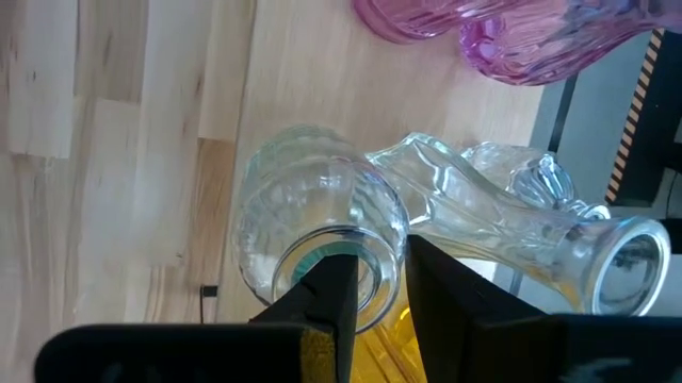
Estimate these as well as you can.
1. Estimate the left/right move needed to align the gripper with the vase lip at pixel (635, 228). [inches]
2.7 in right
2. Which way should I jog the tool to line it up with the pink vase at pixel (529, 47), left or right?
right
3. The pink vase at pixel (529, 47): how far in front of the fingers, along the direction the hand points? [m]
0.081 m
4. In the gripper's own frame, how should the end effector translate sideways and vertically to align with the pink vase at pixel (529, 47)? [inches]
3.0 in right; 2.5 in up
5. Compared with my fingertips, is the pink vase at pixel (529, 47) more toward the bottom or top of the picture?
top
